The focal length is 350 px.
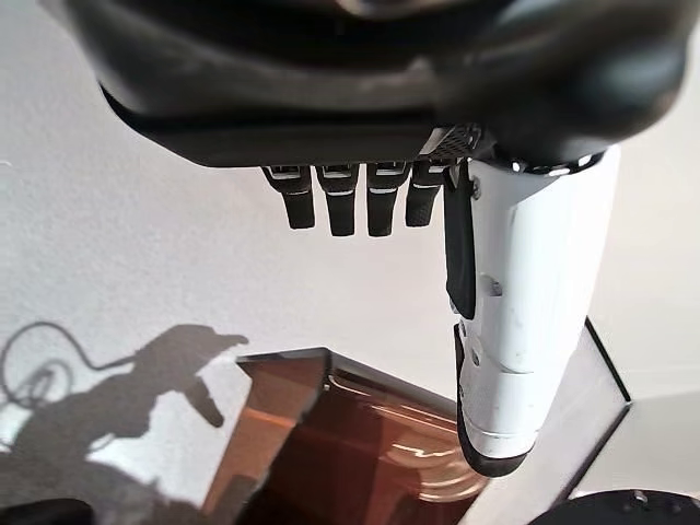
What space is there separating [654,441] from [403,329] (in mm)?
971

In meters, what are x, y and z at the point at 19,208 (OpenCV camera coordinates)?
(-0.524, -0.076, 0.537)

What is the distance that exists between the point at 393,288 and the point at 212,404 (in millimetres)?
504

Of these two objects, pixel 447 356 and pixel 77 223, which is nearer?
pixel 77 223

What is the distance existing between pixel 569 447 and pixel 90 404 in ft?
4.231

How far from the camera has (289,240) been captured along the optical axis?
80.0 cm

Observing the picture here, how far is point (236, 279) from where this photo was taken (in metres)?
0.689

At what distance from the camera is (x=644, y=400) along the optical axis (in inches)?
55.49

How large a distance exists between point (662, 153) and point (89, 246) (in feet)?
5.156

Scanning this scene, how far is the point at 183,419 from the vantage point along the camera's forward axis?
21.46 inches

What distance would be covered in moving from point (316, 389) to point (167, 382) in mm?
362

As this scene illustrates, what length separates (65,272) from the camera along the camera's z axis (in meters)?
0.535

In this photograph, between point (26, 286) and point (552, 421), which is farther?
point (552, 421)

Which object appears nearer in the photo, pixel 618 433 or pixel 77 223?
pixel 77 223

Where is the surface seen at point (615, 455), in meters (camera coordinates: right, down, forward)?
(0.824, 0.638, 1.120)

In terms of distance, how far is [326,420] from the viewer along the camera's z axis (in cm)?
33.4

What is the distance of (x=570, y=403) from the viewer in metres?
1.224

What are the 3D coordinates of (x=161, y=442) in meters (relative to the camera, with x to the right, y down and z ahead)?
(-0.292, 0.274, 0.517)

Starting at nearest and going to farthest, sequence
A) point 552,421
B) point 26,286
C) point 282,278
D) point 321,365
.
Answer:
point 321,365 < point 26,286 < point 282,278 < point 552,421

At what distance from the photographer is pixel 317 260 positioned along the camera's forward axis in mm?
821

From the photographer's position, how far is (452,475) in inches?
18.82

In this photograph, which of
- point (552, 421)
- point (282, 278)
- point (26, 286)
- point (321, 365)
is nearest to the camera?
point (321, 365)

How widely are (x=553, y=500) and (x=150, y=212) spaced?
124.9 cm
